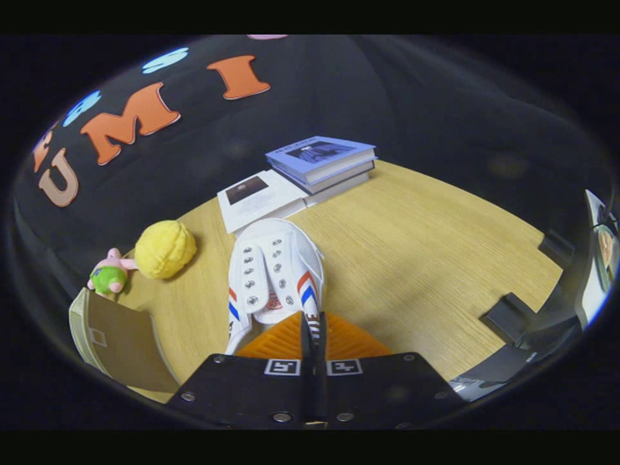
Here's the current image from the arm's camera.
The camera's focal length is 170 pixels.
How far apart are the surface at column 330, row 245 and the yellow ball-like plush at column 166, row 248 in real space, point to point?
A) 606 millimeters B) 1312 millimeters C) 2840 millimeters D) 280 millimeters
D
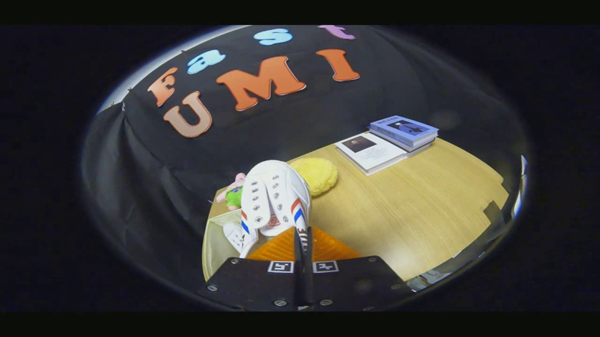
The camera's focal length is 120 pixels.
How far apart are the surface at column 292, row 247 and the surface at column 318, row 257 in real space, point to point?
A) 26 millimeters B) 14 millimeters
A
